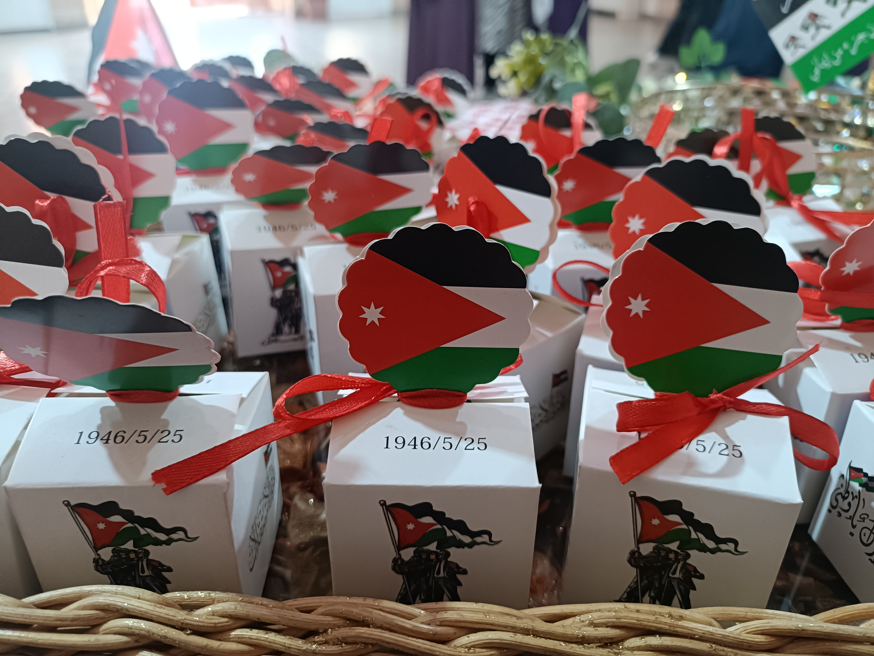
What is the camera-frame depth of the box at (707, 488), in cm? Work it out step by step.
Opposite edges: (574, 491), (799, 491)
Real size across the view ≈ 7.0 cm
Apparent size = 799 - 574 = 225 px
Focal length ≈ 630 px
Depth = focal length · real size / apparent size = 630 · 7.0 / 225 = 19.6 cm
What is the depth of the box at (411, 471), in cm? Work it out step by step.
Opposite edges: (324, 499), (539, 499)
Real size across the view ≈ 6.5 cm
Apparent size = 539 - 324 = 215 px
Depth = focal length · real size / apparent size = 630 · 6.5 / 215 = 19.0 cm
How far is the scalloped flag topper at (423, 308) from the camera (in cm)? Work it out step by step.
Opposite edges: (337, 303), (532, 303)
Real size across the view ≈ 5.2 cm
Apparent size = 532 - 337 = 195 px
Depth = focal length · real size / apparent size = 630 · 5.2 / 195 = 16.8 cm
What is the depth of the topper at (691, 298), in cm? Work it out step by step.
Opposite edges: (604, 311), (802, 311)
Real size across the view ≈ 5.5 cm
Apparent size = 802 - 604 = 198 px
Depth = focal length · real size / apparent size = 630 · 5.5 / 198 = 17.5 cm
